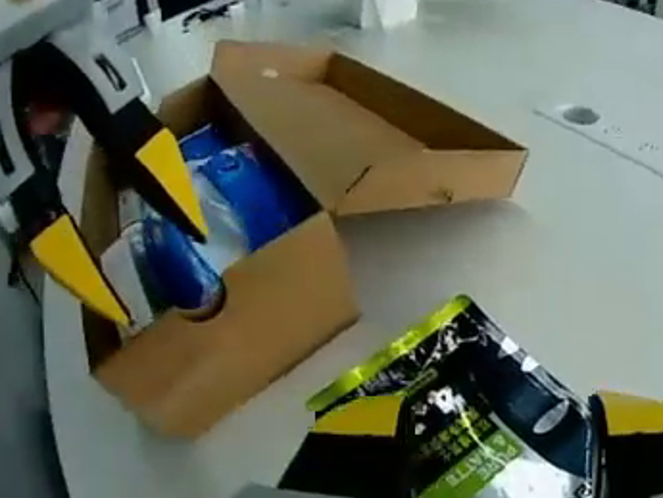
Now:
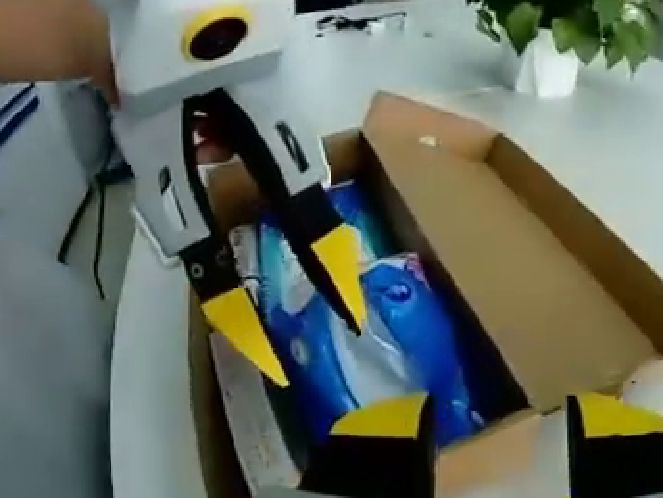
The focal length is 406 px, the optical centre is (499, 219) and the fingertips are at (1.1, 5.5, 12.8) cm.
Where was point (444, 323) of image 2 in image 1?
[268, 181]
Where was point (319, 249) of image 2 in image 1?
[143, 155]
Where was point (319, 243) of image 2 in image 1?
[143, 150]
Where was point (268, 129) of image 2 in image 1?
[88, 65]
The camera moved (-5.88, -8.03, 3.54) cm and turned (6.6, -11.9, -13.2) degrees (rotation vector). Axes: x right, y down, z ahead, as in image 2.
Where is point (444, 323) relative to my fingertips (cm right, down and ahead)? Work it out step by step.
In image 1: (268, 181)
Lens distortion: too large to triangulate
Estimated depth ≈ 20.9 cm
Right of the camera ≈ -2.9 cm
Down from the camera ≈ 5.5 cm
From the fingertips = (right, down, depth) - fingertips = (-2.9, 5.5, 20.9) - (1.1, 5.5, 12.8) = (-4.0, 0.0, 8.1) cm
Between the fingers? no
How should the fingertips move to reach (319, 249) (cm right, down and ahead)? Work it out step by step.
In image 1: (143, 155)
Lens distortion: too large to triangulate
Estimated depth ≈ 16.1 cm
Right of the camera ≈ -7.7 cm
Down from the camera ≈ 1.2 cm
From the fingertips = (right, down, depth) - fingertips = (-7.7, 1.2, 16.1) - (1.1, 5.5, 12.8) = (-8.8, -4.3, 3.3) cm
Between the fingers? no
